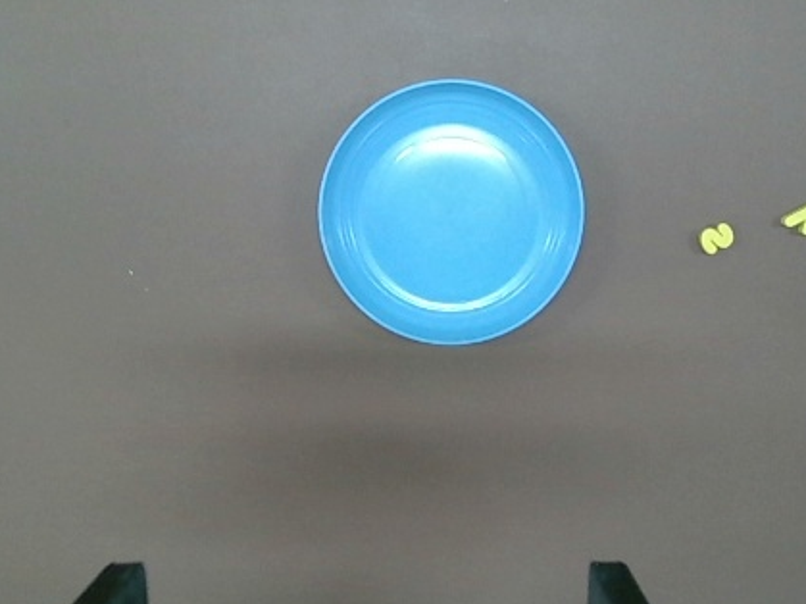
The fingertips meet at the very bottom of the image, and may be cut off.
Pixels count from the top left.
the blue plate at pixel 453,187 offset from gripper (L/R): Right: 3.6 centimeters.
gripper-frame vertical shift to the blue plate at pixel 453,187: Up: 11.0 centimeters.
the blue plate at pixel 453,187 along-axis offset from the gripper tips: 41.5 centimeters.
